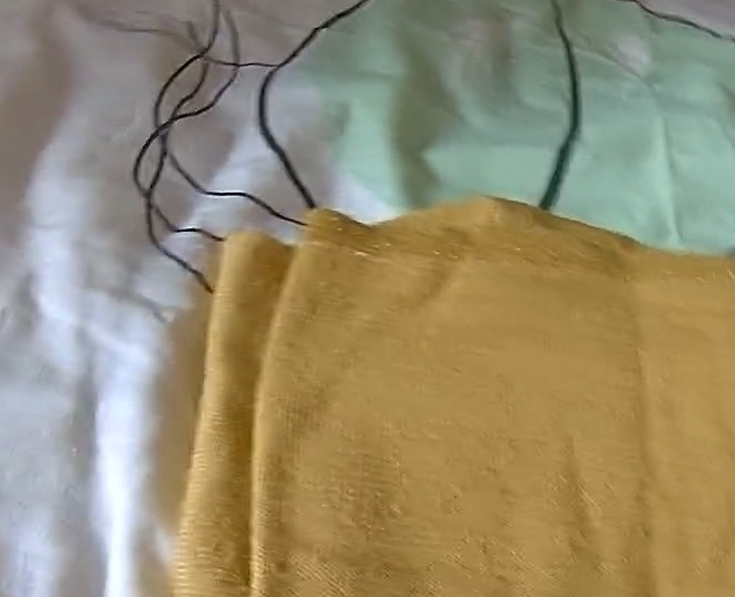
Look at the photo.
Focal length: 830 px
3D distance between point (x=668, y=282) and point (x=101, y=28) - 28 centimeters.
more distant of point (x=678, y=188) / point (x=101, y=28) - Point (x=101, y=28).
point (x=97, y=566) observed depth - 18 centimeters.
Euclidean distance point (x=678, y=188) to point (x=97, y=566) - 24 centimeters.
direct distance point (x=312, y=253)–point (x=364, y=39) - 16 centimeters.
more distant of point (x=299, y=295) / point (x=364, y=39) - Point (x=364, y=39).
